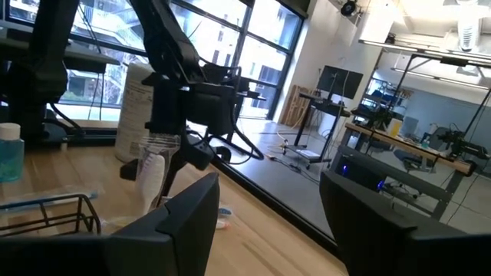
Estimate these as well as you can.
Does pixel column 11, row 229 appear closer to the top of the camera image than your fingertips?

no

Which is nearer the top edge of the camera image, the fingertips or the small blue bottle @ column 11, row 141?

the small blue bottle @ column 11, row 141

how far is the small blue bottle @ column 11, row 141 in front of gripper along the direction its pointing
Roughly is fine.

about 25 cm

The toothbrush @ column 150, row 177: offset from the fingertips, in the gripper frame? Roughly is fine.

left 14 cm, down 11 cm, forward 20 cm

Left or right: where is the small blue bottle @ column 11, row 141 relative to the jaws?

left

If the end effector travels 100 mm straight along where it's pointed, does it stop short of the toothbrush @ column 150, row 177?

yes

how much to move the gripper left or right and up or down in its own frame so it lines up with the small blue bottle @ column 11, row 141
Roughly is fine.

left 37 cm, down 8 cm

